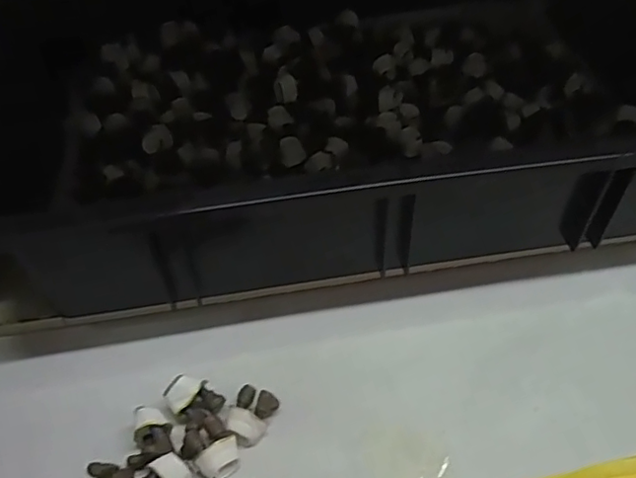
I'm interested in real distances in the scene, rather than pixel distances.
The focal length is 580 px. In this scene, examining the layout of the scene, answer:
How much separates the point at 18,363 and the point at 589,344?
1.140 ft

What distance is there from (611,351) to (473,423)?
10.3 cm

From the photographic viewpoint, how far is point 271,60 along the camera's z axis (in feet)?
1.589

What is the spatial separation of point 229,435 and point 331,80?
28.1 centimetres

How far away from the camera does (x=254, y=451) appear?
308mm

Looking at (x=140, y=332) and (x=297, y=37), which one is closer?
(x=140, y=332)

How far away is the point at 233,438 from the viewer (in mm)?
301

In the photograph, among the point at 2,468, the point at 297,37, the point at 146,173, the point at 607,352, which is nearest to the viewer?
the point at 2,468

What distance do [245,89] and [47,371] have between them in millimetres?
255

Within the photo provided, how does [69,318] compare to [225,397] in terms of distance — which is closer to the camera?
[225,397]

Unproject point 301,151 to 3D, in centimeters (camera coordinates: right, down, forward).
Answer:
(-1.2, -6.3, 42.5)

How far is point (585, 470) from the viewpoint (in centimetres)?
29.5

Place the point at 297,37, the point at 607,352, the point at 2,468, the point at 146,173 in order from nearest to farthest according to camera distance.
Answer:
the point at 2,468 → the point at 607,352 → the point at 146,173 → the point at 297,37

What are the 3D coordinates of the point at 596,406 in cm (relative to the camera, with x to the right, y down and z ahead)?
(15.8, 9.5, 31.8)

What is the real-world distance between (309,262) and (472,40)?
268 mm

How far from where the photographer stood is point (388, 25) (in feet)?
1.714

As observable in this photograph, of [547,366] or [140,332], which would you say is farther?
[140,332]

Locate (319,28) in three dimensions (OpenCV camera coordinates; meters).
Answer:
(0.002, -0.181, 0.507)

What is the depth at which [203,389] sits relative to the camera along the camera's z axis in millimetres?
323

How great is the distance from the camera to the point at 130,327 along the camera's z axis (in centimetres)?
36.8

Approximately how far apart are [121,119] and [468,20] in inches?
12.62

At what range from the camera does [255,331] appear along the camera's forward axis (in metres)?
0.361

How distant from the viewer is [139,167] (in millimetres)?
423
